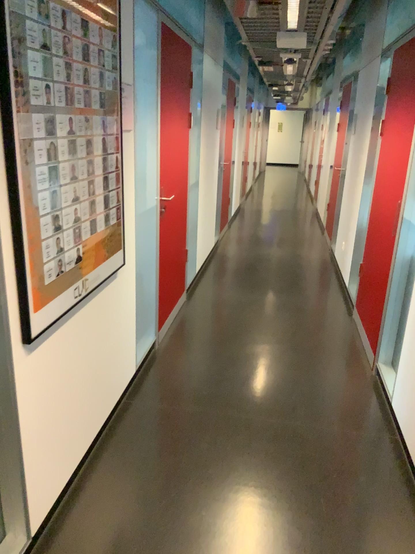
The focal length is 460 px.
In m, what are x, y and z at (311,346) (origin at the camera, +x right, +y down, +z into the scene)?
(0.78, 0.56, 3.44)

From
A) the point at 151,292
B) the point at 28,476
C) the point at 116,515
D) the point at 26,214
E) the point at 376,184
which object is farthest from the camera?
the point at 376,184

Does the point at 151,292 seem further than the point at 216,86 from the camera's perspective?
No

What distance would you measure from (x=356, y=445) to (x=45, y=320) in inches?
67.6

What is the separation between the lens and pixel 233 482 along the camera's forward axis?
2.09 m

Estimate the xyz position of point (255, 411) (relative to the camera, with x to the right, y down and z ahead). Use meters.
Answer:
(0.28, 0.80, 2.63)

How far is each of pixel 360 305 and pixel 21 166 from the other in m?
2.64

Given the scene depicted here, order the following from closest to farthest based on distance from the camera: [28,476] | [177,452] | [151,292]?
[28,476] → [177,452] → [151,292]

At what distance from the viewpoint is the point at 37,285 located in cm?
151

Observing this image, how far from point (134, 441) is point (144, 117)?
1.80 metres

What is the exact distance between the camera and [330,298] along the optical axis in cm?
441

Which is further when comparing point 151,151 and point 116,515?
point 151,151

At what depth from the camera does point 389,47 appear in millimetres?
3418

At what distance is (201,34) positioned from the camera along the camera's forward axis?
357 centimetres

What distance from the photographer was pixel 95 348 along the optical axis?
84.6 inches

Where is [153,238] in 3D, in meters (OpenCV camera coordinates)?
(-0.35, -0.22, 3.07)

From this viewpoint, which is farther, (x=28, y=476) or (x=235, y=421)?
(x=235, y=421)

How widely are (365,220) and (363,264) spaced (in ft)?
2.59

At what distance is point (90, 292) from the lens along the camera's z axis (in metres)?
2.01

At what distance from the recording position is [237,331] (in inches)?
144

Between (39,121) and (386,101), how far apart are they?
281 centimetres

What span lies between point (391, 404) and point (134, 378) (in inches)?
60.3

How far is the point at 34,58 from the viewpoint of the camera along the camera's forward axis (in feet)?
4.52
